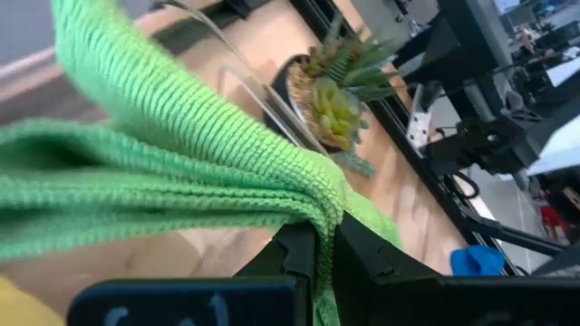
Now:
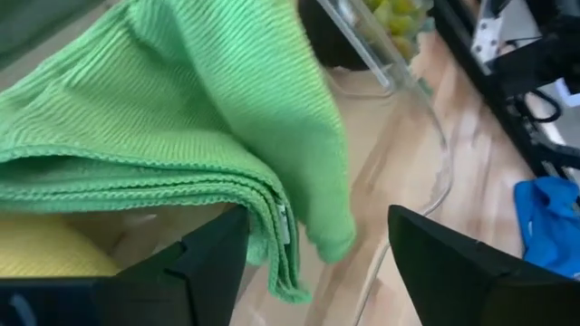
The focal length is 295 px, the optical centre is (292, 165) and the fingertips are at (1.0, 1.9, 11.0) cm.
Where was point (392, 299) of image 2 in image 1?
out of view
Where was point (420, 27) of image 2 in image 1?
[358, 126]
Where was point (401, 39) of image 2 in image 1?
[340, 137]
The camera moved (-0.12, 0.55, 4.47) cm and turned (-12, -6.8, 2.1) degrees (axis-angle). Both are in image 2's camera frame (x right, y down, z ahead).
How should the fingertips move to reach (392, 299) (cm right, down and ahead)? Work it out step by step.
Same point in image 1: out of view, so can't triangulate
Depth ≈ 25.6 cm
Right of the camera = (x − centre x) × depth / focal length = (392 − 292) × 25.6 / 295 = 8.7 cm
Down from the camera = (y − centre y) × depth / focal length = (299 − 165) × 25.6 / 295 = 11.6 cm
From the fingertips = (right, down, depth) − fingertips = (8.7, 11.6, 25.6) − (1.0, 1.9, 11.0) = (7.7, 9.7, 14.6) cm
Between the fingers? no
